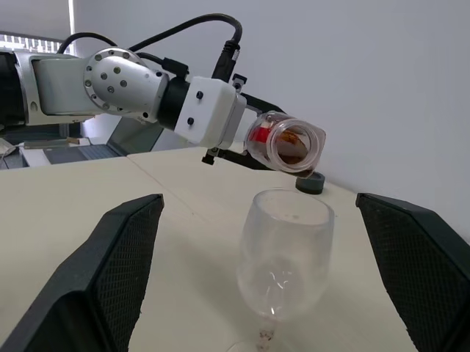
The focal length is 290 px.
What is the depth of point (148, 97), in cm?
23.8
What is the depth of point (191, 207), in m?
0.492
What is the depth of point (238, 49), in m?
0.222
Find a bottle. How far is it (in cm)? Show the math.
Location: (281, 141)
Edge pixels: (248, 130), (319, 157)
Size in the image = √((319 − 248)² + (157 − 130)²) = 76 px
Physical size ≈ 6.0 cm
Depth = focal length × physical size / size in the image = 290 × 6.0 / 76 = 22.9 cm
